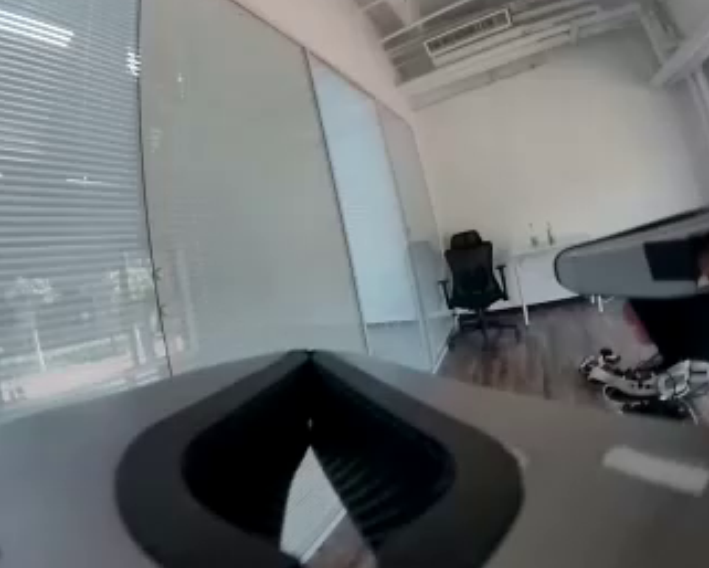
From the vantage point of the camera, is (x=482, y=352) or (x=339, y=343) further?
(x=482, y=352)

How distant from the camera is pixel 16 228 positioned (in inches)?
14.15

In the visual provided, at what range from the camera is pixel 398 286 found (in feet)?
5.731

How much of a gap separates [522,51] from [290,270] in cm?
248.6

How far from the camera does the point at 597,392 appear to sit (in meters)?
1.389

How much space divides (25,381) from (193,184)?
51.8 centimetres

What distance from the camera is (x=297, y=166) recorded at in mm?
1070

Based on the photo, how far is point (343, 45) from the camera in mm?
1551

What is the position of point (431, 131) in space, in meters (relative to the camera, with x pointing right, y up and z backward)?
(0.700, 1.282, -2.654)

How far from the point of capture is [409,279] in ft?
6.234

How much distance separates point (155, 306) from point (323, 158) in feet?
2.916

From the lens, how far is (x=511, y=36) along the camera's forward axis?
1932mm

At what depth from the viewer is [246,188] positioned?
84.4 centimetres

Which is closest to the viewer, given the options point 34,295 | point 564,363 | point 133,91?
point 34,295

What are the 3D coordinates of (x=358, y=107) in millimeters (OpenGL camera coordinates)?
(43, 943, -1623)

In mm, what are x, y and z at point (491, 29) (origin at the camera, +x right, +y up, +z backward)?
(1077, 1773, -1912)

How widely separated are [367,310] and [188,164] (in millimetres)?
935

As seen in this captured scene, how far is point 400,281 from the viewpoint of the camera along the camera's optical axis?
1788 millimetres

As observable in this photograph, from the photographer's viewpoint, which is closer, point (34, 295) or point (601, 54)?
point (34, 295)

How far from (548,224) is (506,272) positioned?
19.40 inches

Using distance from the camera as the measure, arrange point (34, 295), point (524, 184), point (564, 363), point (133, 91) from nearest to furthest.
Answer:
1. point (34, 295)
2. point (133, 91)
3. point (564, 363)
4. point (524, 184)

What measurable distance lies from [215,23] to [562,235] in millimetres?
2609

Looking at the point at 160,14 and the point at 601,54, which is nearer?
the point at 160,14
